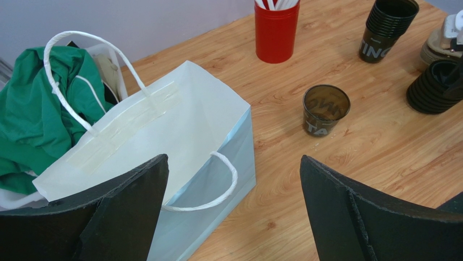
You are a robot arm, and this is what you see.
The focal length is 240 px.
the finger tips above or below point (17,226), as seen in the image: Above.
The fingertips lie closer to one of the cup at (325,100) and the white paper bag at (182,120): the white paper bag.
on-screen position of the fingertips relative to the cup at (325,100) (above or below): Below.
